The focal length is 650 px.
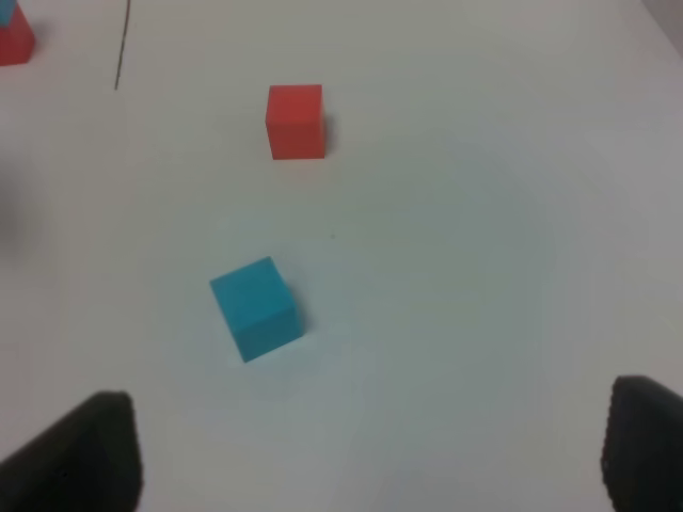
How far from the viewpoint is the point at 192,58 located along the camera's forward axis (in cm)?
59.7

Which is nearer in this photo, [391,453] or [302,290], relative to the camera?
[391,453]

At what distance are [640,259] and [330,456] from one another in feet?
0.800

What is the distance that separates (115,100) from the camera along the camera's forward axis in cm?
56.1

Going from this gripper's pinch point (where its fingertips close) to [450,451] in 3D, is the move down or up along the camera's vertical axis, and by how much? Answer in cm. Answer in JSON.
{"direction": "down", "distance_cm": 7.7}

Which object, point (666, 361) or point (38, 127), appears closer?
point (666, 361)

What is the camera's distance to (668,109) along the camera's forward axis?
1.738ft

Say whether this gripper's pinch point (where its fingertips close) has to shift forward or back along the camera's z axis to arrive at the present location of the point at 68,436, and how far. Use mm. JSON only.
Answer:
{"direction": "back", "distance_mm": 26}

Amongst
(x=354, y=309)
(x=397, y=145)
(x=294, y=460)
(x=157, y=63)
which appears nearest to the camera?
(x=294, y=460)

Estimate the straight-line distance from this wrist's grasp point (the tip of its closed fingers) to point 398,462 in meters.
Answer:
0.250

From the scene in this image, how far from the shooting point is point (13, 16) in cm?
57.9

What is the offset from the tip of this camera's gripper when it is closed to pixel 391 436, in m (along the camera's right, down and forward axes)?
(0.024, 0.071, 0.244)

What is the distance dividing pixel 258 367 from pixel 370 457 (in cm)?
8.7

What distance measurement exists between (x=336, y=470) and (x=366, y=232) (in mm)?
172

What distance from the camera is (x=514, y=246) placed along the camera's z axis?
0.446 metres

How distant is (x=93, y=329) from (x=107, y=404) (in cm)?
33.4

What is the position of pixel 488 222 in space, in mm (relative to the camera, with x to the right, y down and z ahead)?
(102, -25, 461)

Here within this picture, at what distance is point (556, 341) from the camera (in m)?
0.399

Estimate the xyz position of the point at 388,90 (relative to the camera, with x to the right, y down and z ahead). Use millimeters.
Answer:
(39, -143, 559)

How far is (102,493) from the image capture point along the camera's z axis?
99 mm

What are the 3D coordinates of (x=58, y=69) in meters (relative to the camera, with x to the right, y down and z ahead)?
(-0.257, -0.169, 0.592)

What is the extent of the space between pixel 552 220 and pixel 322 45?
10.92 inches

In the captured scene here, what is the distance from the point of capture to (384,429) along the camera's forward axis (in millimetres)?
367

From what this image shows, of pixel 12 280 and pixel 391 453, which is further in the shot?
pixel 12 280

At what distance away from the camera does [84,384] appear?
391 millimetres

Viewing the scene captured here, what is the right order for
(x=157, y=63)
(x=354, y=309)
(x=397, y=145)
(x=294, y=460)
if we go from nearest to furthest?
(x=294, y=460)
(x=354, y=309)
(x=397, y=145)
(x=157, y=63)

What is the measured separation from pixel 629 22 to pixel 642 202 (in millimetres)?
232
